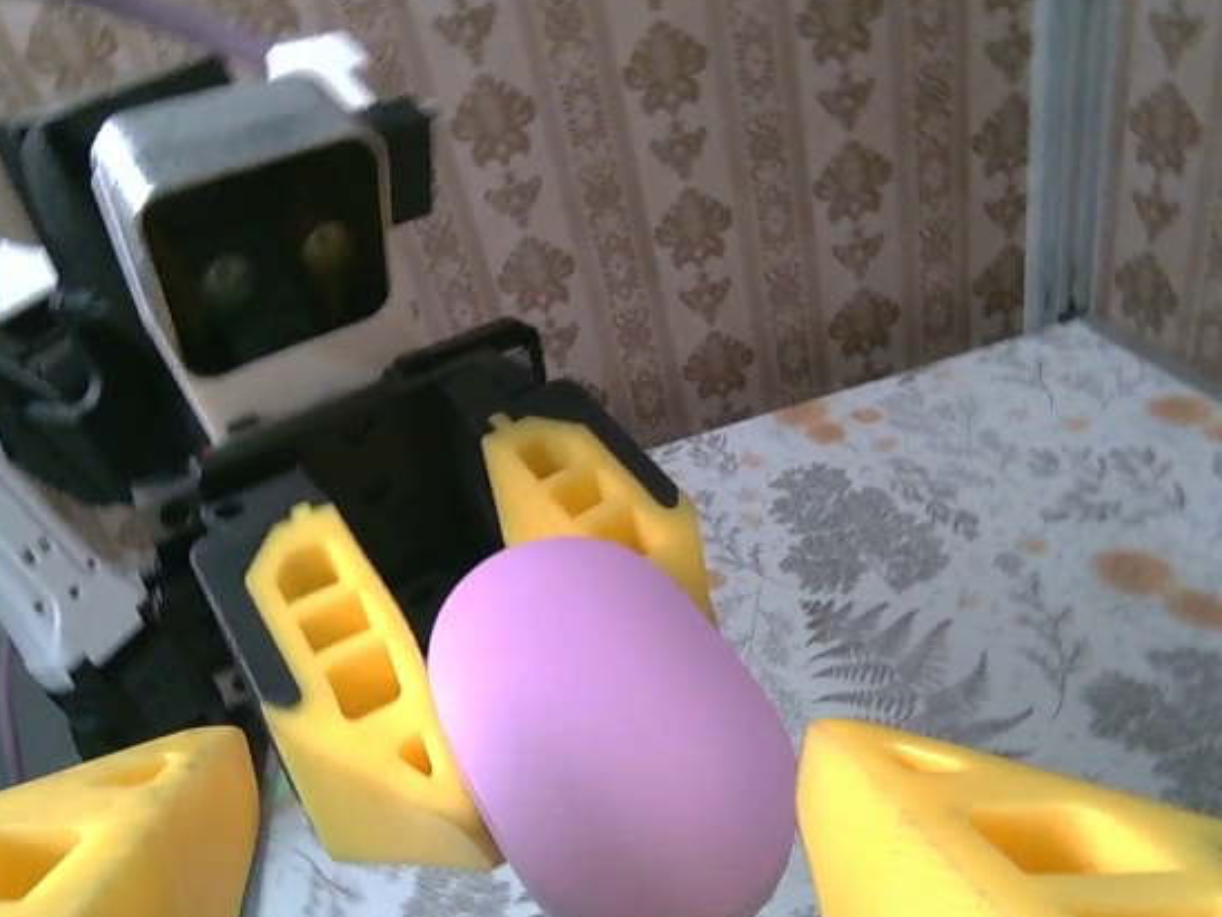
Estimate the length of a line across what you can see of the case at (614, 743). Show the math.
Actual size ≈ 4.1 cm
Endpoints: (493, 831), (735, 656)
Size in pixels = √((735 − 493)² + (831 − 656)²) = 299 px
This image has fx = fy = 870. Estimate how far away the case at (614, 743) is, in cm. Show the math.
Distance = focal length × actual size ÷ size in pixels = 870 × 4.1 ÷ 299 = 11.9 cm
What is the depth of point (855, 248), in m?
0.777
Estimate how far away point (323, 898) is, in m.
0.484
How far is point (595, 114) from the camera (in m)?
0.695
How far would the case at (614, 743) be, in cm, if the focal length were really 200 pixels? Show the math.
Distance = focal length × actual size ÷ size in pixels = 200 × 4.1 ÷ 299 = 2.7 cm
